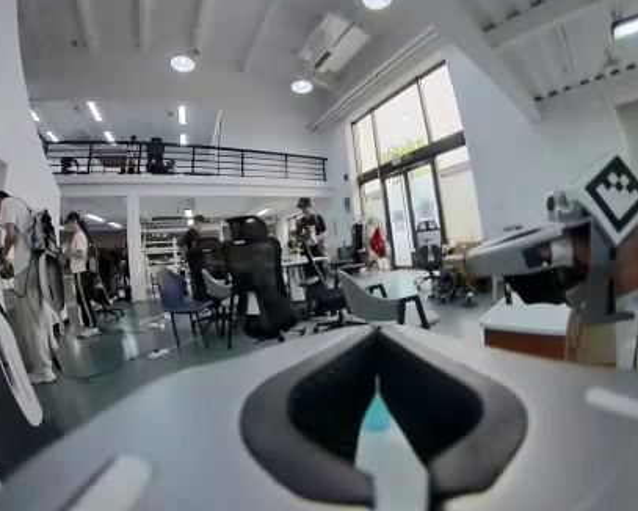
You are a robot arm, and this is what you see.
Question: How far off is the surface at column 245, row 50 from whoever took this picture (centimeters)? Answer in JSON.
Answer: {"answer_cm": 486.7}

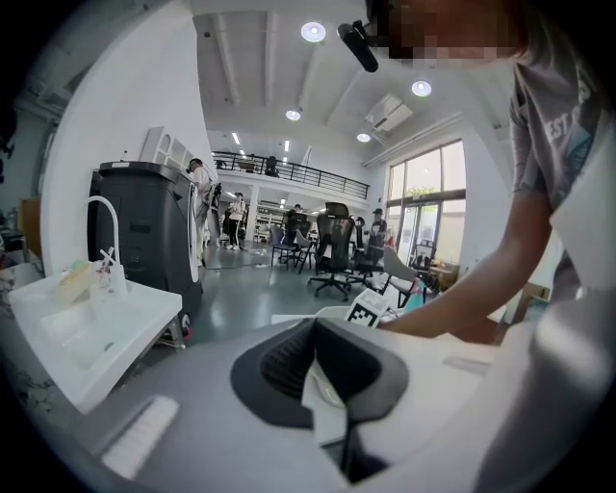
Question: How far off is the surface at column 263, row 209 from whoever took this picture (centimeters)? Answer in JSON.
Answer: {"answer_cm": 679.8}

